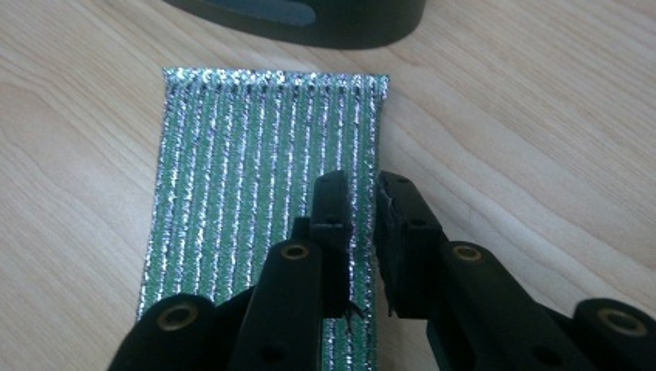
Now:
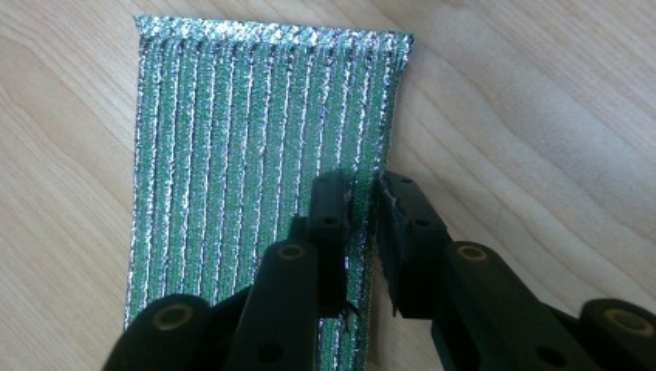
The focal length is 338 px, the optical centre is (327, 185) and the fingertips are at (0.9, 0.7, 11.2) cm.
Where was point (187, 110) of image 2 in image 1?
[208, 136]
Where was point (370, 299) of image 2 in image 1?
[372, 301]
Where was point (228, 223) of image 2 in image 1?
[241, 231]
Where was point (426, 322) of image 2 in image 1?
[421, 322]
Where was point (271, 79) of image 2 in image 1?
[280, 109]
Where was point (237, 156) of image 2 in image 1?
[250, 172]
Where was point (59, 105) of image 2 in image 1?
[61, 143]
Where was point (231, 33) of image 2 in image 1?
[244, 78]
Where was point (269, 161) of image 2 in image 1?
[279, 174]
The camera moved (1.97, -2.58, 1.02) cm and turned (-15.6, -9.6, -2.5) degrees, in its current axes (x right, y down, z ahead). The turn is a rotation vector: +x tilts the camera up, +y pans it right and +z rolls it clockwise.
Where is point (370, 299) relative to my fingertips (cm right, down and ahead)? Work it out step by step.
Same point in image 1: (372, 301)
Lens distortion: small
With the camera's turn undone = (372, 301) rotated by (15.6, 9.6, 2.5) degrees = (425, 210)
Disparity in y = 210 - 299 = -89 px
Pixels from centre = 210 - 185 = 25 px
Depth = (focal length * move down - pixels from centre * move ahead) / disparity = (338 * (-2.58) - 25 * 1.02) / (-89) = (-872.04 - 25.5) / (-89) = -897.54 / (-89) = 10.1 cm
Right of the camera = (x - centre x) * depth / focal length = (370 - 327) * 10.1 / 338 = 1.3 cm
Down from the camera = (y - centre y) * depth / focal length = (299 - 185) * 10.1 / 338 = 3.4 cm
From the fingertips = (right, down, depth) - fingertips = (1.3, 3.4, 10.1) - (0.9, 0.7, 11.2) = (0.4, 2.7, -1.1) cm
Would the fingertips close on that exact spot? no
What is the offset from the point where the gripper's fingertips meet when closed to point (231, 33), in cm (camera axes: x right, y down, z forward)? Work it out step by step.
Same point in image 1: (244, 78)
Lens distortion: small
With the camera's turn undone = (244, 78) rotated by (15.6, 9.6, 2.5) degrees = (303, -34)
Disparity in x = 303 - 231 = 72 px
Pixels from centre = 303 - 327 = -24 px
Depth = (focal length * move right - pixels from centre * move ahead) / disparity = (338 * 1.97 - (-24) * 1.02) / 72 = (665.86 - (-24.48)) / 72 = 690.34 / 72 = 9.6 cm
Right of the camera = (x - centre x) * depth / focal length = (231 - 327) * 9.6 / 338 = -2.7 cm
Down from the camera = (y - centre y) * depth / focal length = (33 - 185) * 9.6 / 338 = -4.3 cm
From the fingertips = (right, down, depth) - fingertips = (-2.7, -4.3, 9.6) - (0.9, 0.7, 11.2) = (-3.6, -5.0, -1.6) cm
Would the fingertips close on that exact spot? no
